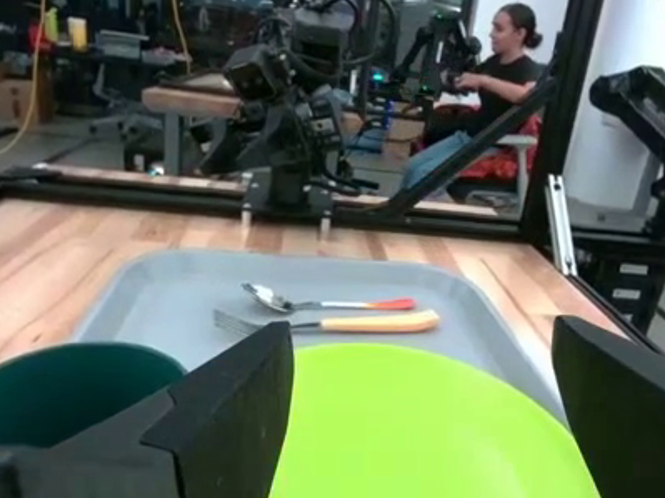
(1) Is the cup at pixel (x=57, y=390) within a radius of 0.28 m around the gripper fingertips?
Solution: Yes.
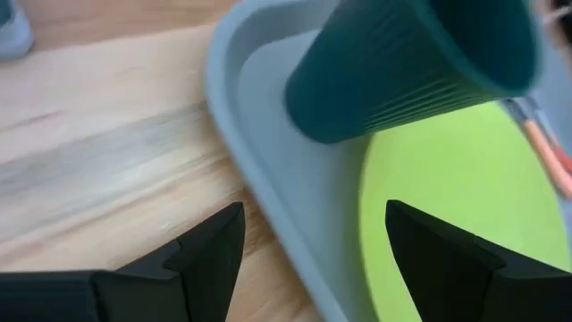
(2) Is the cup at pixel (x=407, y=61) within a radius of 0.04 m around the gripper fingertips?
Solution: No.
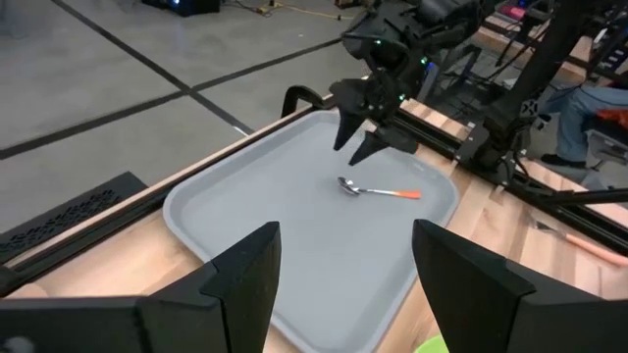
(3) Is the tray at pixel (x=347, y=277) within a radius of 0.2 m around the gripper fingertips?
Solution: No.
